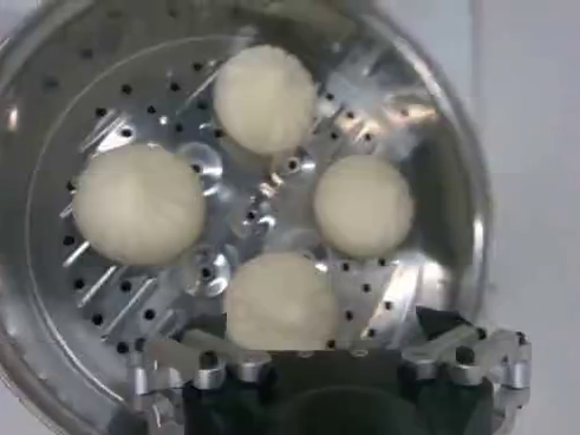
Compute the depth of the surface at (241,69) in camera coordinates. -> 0.255 m
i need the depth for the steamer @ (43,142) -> 0.244 m
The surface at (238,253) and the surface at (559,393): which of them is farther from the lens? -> The surface at (559,393)
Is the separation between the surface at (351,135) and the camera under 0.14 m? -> No
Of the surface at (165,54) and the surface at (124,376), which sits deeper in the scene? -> The surface at (165,54)
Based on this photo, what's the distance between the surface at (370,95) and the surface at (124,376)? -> 0.262 m
